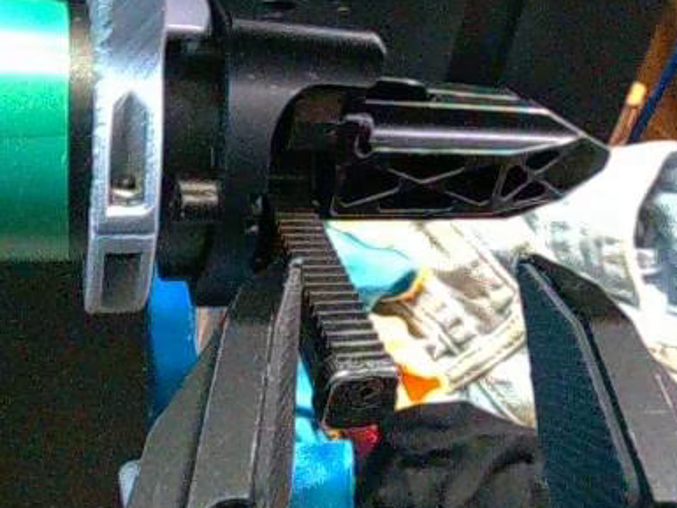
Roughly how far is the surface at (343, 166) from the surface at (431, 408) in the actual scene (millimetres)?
about 147 mm
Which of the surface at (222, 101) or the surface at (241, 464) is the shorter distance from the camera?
the surface at (241, 464)
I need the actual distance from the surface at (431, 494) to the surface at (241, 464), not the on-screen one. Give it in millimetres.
about 187 mm
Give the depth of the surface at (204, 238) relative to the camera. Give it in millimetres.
about 136 mm
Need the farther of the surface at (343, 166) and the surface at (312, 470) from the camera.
the surface at (312, 470)
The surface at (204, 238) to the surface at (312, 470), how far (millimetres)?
about 121 mm
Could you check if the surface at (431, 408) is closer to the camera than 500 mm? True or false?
true
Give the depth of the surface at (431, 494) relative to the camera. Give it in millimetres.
about 247 mm
